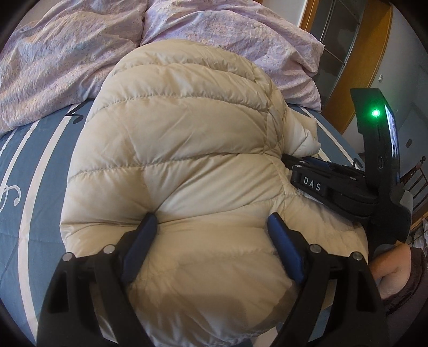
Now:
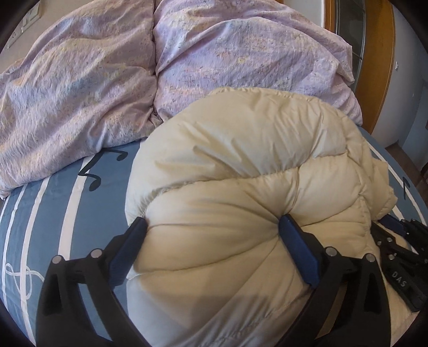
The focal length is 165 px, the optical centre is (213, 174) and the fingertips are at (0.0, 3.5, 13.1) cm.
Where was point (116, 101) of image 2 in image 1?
[106, 62]
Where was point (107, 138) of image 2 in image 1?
[94, 89]
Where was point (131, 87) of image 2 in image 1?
[119, 53]
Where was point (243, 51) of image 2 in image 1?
[207, 34]
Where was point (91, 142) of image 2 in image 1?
[80, 91]
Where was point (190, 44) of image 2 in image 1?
[169, 26]
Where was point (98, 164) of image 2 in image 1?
[83, 108]
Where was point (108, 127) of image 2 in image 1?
[96, 80]
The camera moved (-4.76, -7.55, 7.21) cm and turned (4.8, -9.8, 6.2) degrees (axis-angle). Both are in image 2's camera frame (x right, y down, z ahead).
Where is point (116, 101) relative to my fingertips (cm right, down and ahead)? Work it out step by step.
In image 1: (106, 62)
Lens distortion: too large to triangulate
Depth by eye ≈ 22.7 cm
Right of the camera ≈ -16.7 cm
Down from the camera ≈ -12.4 cm
Offset = (right, down, depth) − fingertips = (-16.7, -12.4, 22.7) − (0.0, 3.5, 13.1) = (-16.7, -15.9, 9.6) cm
Between the fingers? no
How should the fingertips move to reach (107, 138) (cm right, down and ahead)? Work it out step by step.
In image 1: (94, 89)
Lens distortion: too large to triangulate
Depth by eye ≈ 24.5 cm
Right of the camera ≈ -18.8 cm
Down from the camera ≈ -6.4 cm
Offset = (right, down, depth) − fingertips = (-18.8, -6.4, 24.5) − (0.0, 3.5, 13.1) = (-18.8, -9.9, 11.4) cm
Between the fingers? no
